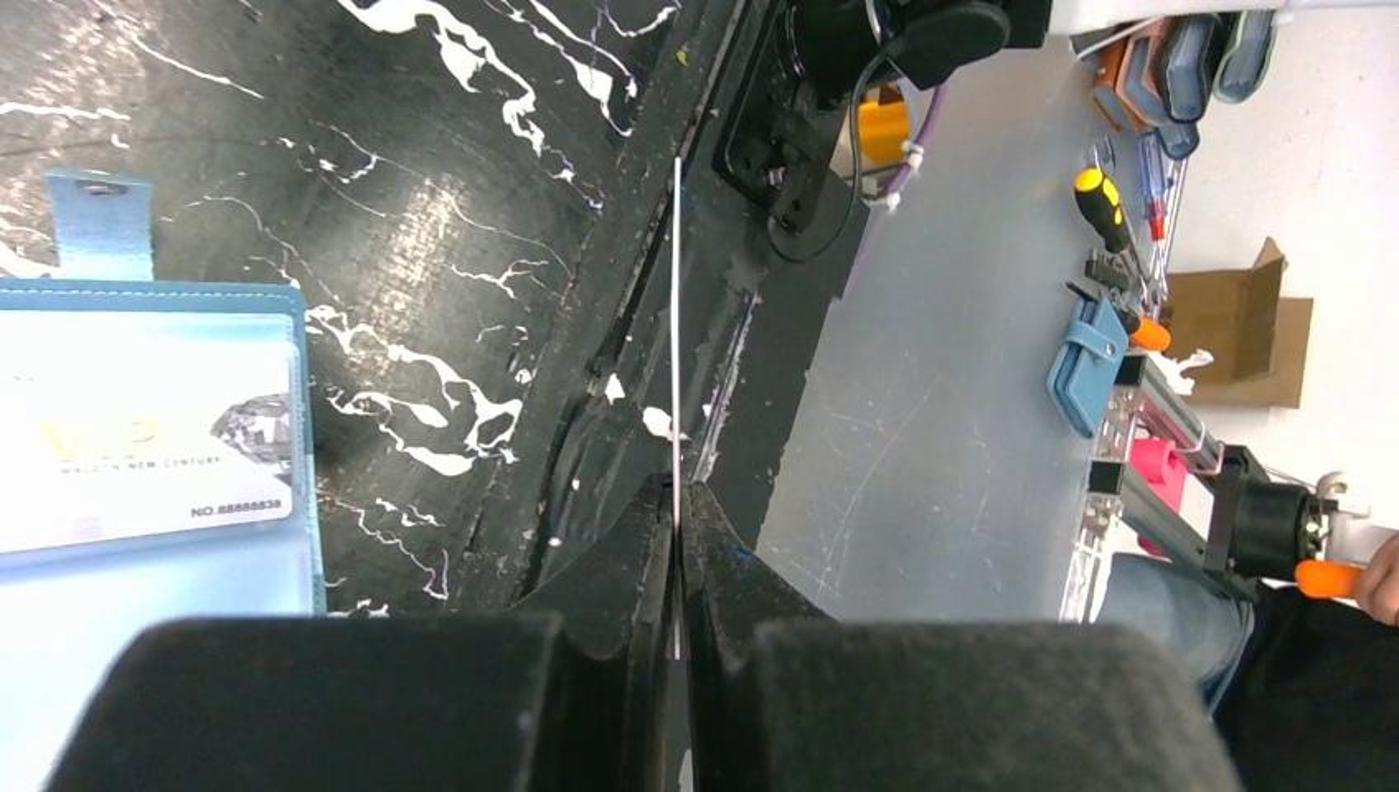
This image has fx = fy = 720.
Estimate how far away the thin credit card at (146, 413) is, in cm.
21.9
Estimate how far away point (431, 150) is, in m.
0.274
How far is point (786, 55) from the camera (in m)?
0.377
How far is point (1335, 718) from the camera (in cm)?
83.7
